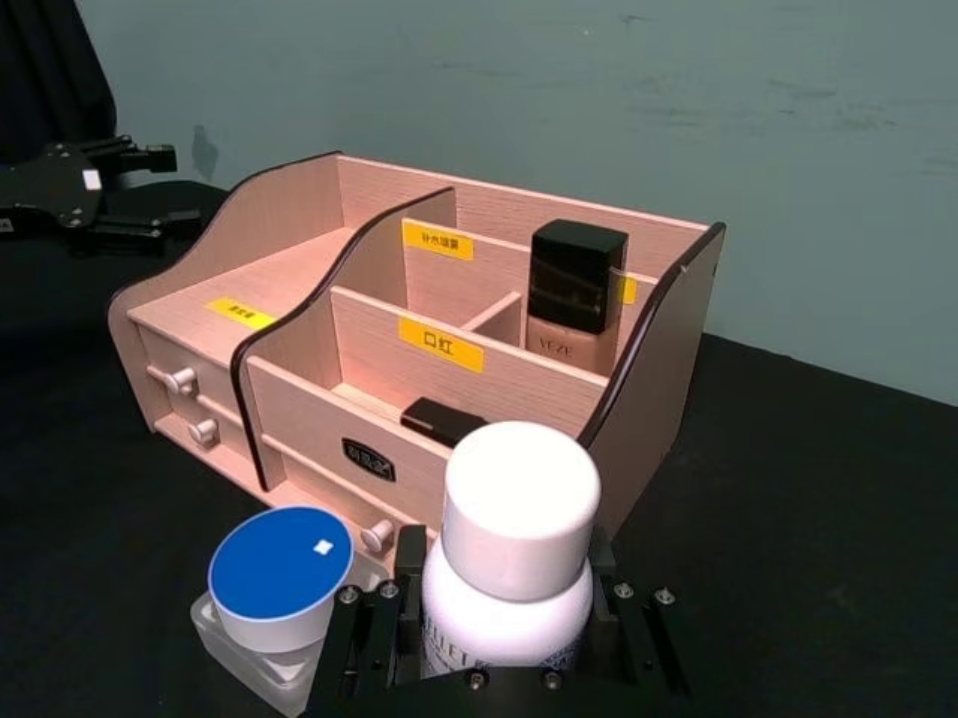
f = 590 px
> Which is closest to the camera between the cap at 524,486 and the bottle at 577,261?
the cap
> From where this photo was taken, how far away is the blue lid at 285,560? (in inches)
8.8 in
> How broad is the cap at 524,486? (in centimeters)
3.0 cm
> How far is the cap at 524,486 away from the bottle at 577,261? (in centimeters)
14.9 cm
